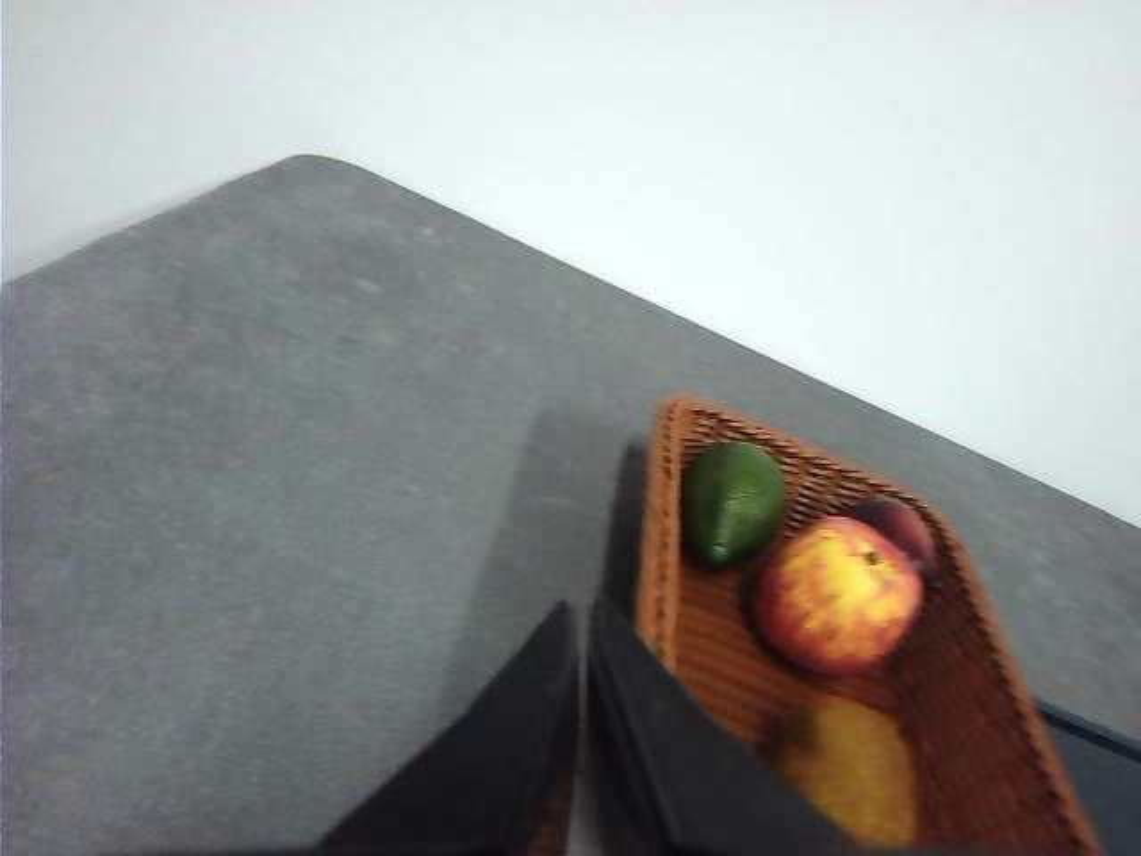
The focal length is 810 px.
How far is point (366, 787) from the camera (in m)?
0.276
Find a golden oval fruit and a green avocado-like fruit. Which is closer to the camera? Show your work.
Golden oval fruit: at (847, 764), depth: about 30.0 cm
Green avocado-like fruit: at (733, 502), depth: about 41.3 cm
Depths: 30.0 < 41.3
Closer: golden oval fruit
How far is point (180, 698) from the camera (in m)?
0.273
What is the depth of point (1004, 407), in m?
0.772
